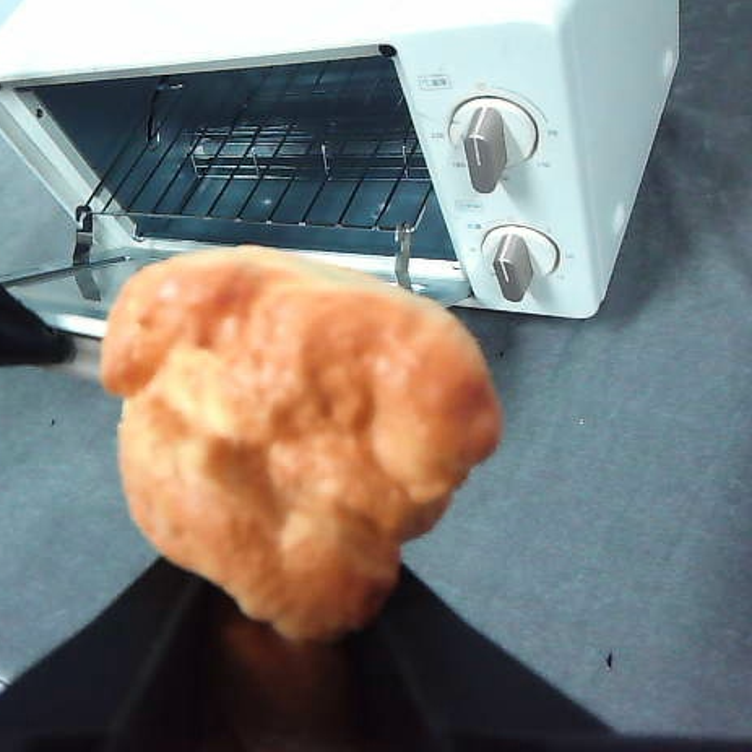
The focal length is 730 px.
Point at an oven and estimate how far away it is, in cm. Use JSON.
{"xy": [585, 72], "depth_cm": 28.4}
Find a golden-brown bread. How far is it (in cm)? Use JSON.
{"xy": [293, 427], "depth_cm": 8.1}
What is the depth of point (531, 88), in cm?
28.0
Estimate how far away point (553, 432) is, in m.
0.383
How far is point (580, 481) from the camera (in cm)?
36.3
